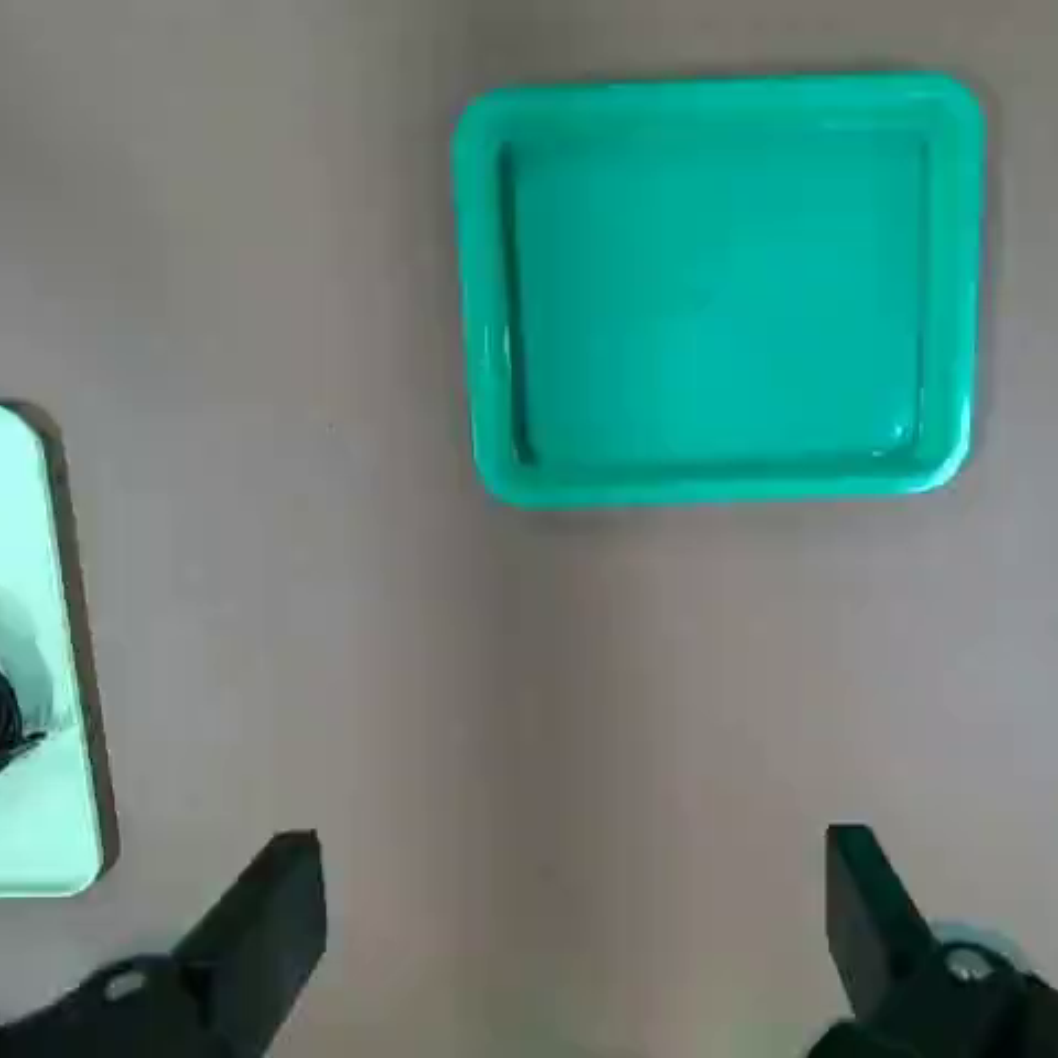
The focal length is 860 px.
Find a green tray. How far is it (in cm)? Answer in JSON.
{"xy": [721, 274], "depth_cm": 57.4}
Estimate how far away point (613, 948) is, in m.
0.683
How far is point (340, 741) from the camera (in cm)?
64.5
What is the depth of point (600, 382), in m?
0.588
